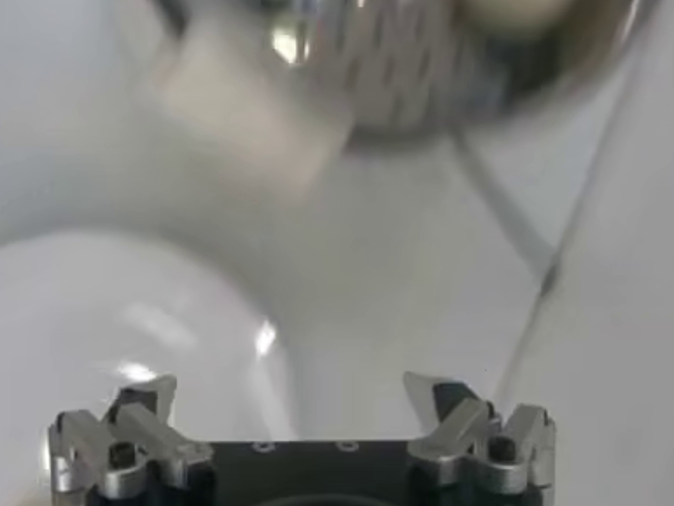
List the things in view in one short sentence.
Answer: There is a white round dish, a slotted metal container, a blurry pale object, a thin dark line on the surface and a gripper.
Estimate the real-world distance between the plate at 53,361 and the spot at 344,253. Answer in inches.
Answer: 9.3
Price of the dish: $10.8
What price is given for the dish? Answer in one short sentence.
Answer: The price given for the dish is $10.8.
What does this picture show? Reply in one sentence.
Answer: A blurry view from above a gripper shows a pale surface with a shiny white round dish on the left and a shiny metal container with slots at the top.
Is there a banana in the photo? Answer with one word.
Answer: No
